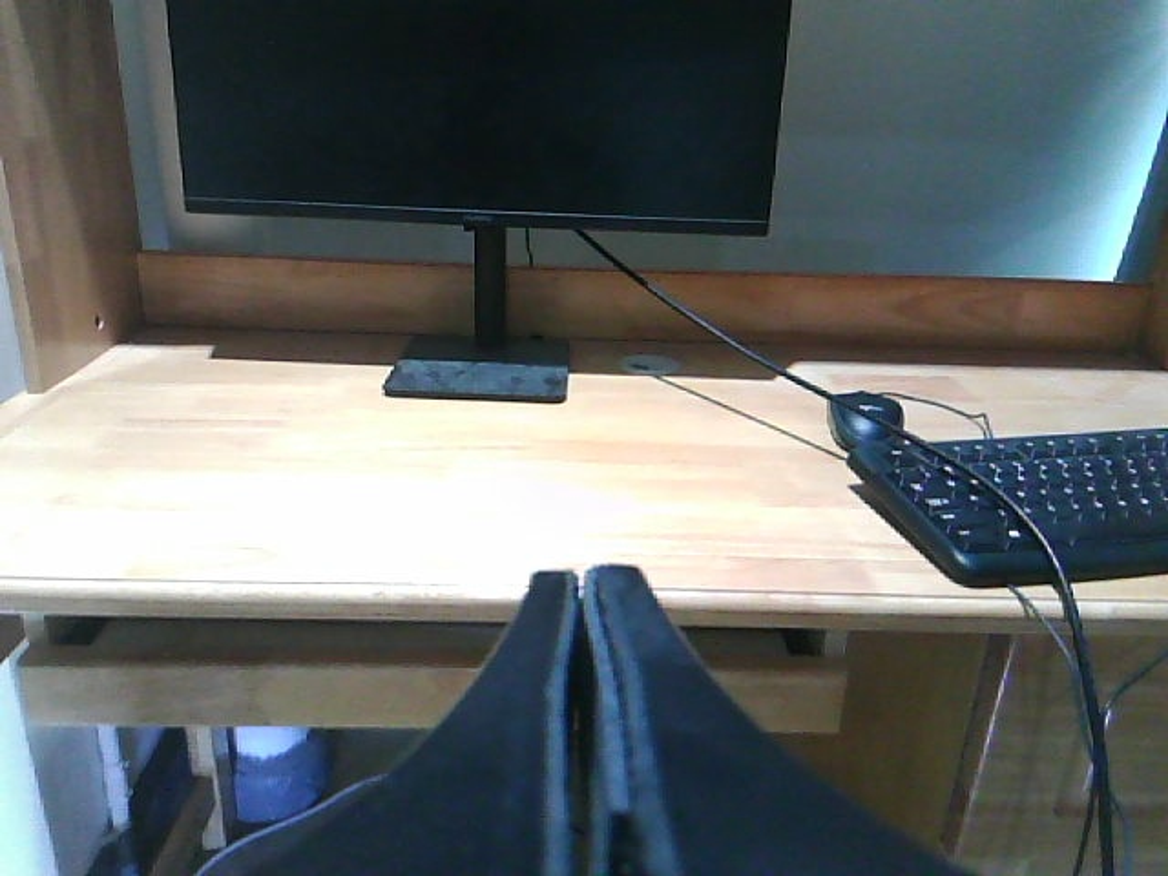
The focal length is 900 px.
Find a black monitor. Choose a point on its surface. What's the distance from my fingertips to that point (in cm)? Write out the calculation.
Where the fingertips would meet: at (589, 634), depth ≈ 12.0 cm
Black monitor: at (479, 110), depth ≈ 81.6 cm
Ahead = object depth - fingertip depth = 81.6 - 12.0 = 69.6 cm
Right of the fingertips ≈ -9.9 cm
Down from the fingertips ≈ -29.8 cm
Total distance = sqrt(ahead^2 + right^2 + down^2) = sqrt(69.6^2 + (-9.9)^2 + (-29.8)^2) = 76.4 cm
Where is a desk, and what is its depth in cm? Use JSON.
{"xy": [367, 495], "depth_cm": 66.2}
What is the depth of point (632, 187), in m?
0.840
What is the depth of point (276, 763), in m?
1.326
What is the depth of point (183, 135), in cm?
81.4
